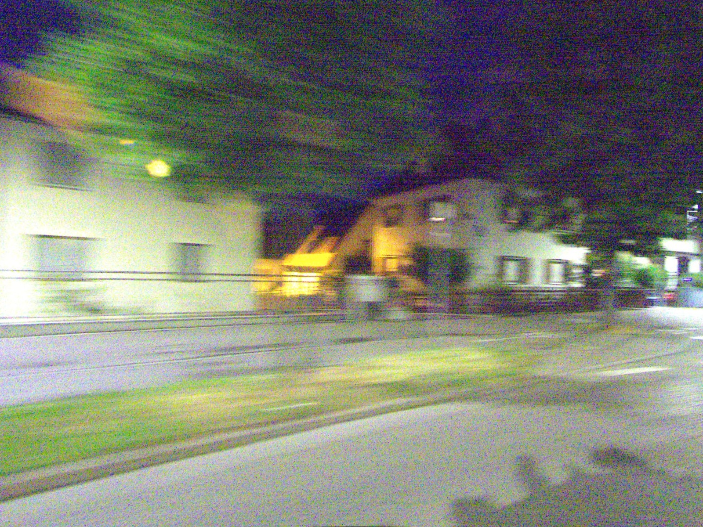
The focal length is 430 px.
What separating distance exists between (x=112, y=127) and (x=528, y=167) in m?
9.79

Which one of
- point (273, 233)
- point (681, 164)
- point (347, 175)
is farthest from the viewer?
point (273, 233)

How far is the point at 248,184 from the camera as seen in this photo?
5845 millimetres

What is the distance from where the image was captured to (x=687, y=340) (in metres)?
10.4

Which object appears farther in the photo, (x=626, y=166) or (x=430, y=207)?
(x=430, y=207)

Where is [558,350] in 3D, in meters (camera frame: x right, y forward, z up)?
(4.01, 8.30, -1.62)

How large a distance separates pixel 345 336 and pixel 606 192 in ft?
28.1

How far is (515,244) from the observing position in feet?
73.4

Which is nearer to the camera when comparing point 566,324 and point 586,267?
point 566,324

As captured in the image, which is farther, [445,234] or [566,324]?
[445,234]

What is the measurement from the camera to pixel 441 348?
299 inches

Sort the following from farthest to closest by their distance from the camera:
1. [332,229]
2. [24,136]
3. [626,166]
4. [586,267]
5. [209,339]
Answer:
1. [332,229]
2. [586,267]
3. [24,136]
4. [626,166]
5. [209,339]

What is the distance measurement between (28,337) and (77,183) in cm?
798

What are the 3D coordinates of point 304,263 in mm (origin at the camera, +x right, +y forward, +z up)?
(-4143, 38229, 1)

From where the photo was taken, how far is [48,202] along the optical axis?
45.1 feet

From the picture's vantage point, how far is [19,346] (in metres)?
7.14

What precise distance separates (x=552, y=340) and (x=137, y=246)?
43.8 feet

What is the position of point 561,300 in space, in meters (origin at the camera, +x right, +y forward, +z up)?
(9.76, 19.88, -1.65)

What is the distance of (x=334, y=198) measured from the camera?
5121mm

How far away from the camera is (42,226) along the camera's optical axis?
13.7 m

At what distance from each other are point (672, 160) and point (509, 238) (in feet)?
34.5

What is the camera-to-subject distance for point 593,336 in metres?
10.2

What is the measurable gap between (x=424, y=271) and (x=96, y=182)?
1293 cm
